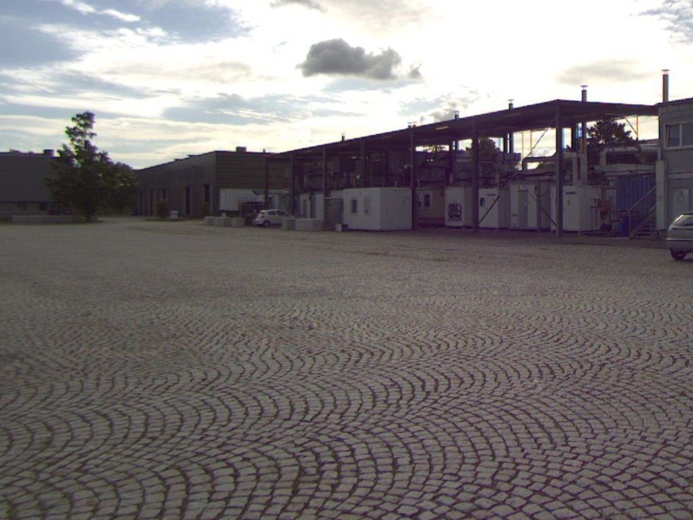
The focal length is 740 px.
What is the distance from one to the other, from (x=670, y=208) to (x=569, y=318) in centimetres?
2414

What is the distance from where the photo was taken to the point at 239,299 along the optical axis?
11206 mm

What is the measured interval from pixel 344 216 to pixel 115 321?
151ft

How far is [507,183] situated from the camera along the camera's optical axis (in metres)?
44.5

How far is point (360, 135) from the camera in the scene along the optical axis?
5824 centimetres

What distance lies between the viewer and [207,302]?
11.1 metres

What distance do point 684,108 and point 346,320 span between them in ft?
82.6

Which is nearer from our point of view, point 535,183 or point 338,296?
point 338,296

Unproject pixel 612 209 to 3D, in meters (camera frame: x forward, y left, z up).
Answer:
(40.13, -15.02, 2.64)

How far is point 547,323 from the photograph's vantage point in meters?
8.09

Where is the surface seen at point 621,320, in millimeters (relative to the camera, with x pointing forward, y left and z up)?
(8148, -3135, -696)

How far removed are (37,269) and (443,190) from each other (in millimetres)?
35986

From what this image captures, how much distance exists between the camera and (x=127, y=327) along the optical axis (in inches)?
356

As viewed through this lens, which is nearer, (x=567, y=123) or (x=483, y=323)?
(x=483, y=323)

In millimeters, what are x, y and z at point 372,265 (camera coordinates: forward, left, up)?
(18579, -671, -119)

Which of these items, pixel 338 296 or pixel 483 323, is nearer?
pixel 483 323

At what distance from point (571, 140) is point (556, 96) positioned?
1134 cm

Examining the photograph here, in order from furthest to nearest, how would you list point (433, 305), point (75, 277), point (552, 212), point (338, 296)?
point (552, 212), point (75, 277), point (338, 296), point (433, 305)

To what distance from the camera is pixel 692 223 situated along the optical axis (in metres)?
20.3

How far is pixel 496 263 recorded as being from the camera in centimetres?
1871

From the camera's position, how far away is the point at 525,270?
16274 mm

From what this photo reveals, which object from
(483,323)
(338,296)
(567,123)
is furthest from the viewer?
(567,123)

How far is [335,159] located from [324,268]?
5099cm
